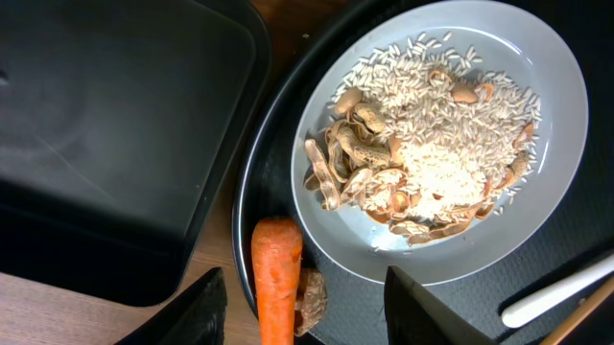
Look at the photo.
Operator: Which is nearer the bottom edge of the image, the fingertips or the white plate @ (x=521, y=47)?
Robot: the fingertips
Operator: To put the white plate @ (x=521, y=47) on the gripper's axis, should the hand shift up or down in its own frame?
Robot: up
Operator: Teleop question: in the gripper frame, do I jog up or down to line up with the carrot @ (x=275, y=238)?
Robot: down
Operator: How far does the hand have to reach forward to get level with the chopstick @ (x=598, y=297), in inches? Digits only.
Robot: 4.6
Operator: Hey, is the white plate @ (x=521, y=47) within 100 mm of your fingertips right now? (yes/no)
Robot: no
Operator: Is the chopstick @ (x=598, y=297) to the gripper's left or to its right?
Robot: right
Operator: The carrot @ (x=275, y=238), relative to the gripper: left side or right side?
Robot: left
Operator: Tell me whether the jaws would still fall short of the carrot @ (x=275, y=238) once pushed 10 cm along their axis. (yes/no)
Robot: no
